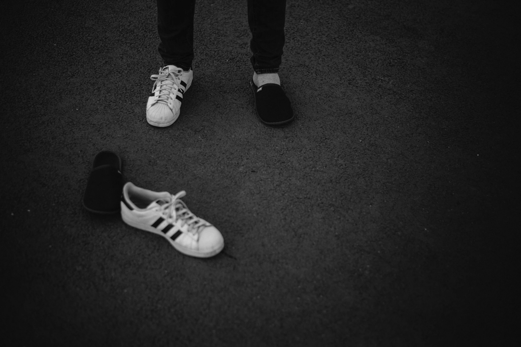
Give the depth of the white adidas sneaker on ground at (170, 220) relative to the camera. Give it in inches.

36.5 inches.

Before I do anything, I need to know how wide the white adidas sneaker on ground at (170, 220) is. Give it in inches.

4.7 inches.

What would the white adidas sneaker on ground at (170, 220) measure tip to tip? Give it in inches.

10.8 inches.

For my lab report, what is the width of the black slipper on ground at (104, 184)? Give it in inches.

3.7 inches.

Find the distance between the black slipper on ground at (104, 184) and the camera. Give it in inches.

39.0 inches.

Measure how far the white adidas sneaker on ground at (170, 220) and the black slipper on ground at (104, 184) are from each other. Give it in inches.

8.4 inches.

